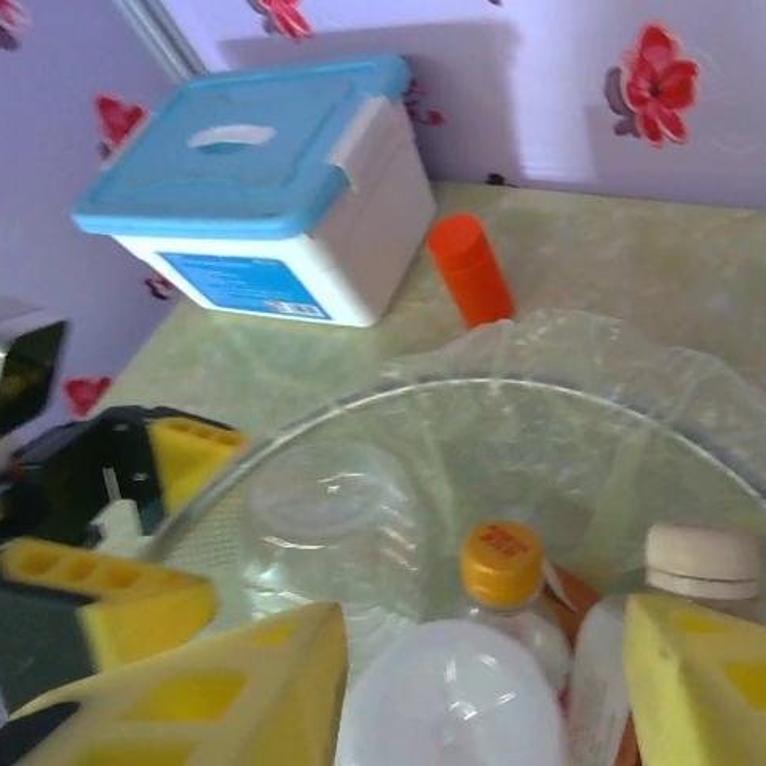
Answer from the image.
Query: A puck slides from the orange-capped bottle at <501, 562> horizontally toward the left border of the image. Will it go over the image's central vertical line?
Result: yes
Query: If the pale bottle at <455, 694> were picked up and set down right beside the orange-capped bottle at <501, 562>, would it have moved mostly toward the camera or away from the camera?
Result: away from the camera
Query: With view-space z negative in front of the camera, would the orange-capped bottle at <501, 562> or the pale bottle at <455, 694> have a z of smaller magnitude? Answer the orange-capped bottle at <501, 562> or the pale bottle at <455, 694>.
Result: the pale bottle
